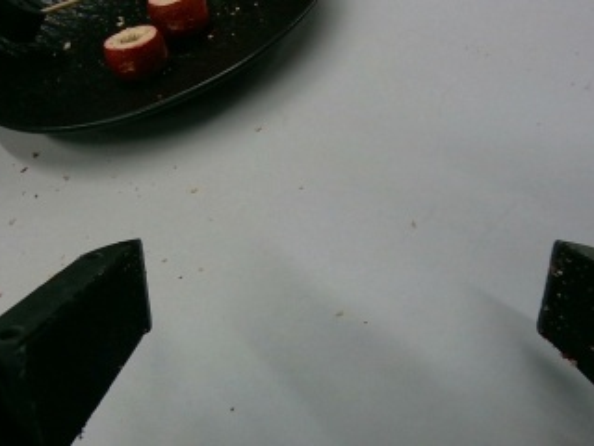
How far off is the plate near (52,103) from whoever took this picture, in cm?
20.0 cm

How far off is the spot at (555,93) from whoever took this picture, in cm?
15.0 cm

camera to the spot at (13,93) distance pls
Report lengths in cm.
20.9 cm

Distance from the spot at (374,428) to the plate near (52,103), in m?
0.204 m

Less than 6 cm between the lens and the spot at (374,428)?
No

